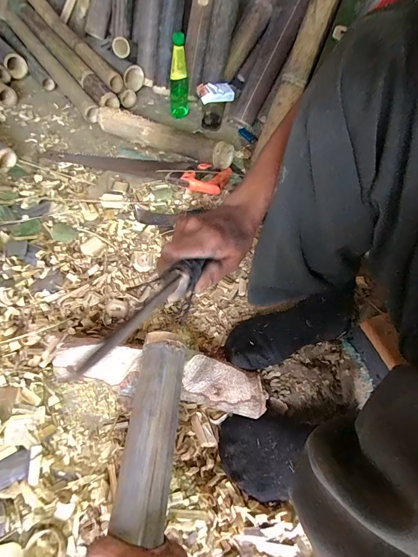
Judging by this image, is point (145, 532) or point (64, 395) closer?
point (145, 532)

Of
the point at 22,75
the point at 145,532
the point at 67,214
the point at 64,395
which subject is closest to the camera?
the point at 145,532

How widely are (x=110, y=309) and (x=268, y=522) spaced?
415 millimetres

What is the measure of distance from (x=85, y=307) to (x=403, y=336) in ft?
1.710

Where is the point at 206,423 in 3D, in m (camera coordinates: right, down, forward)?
(-0.003, 0.229, 0.483)

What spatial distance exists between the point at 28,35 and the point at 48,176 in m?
0.612

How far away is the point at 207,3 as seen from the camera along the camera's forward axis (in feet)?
2.750

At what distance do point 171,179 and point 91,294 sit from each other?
35.9 centimetres

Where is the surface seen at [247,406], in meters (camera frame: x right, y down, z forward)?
(0.058, 0.190, 0.458)

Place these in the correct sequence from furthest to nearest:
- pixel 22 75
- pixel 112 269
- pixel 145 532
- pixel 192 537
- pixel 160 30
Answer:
pixel 22 75
pixel 160 30
pixel 112 269
pixel 192 537
pixel 145 532

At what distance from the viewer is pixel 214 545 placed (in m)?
0.401

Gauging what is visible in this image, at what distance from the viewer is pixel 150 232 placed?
0.697 metres

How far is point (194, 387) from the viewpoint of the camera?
46.9cm

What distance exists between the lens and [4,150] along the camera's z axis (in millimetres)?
752

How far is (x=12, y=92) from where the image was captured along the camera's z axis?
929mm

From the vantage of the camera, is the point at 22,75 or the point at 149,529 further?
the point at 22,75

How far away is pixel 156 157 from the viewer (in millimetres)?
866

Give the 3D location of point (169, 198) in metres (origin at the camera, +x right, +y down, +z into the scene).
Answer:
(-0.099, -0.199, 0.761)

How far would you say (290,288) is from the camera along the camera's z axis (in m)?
0.458

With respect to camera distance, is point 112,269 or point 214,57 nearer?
point 112,269

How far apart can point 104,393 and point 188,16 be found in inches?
38.93

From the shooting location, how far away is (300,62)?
67.3 centimetres

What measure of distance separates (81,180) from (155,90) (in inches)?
17.91
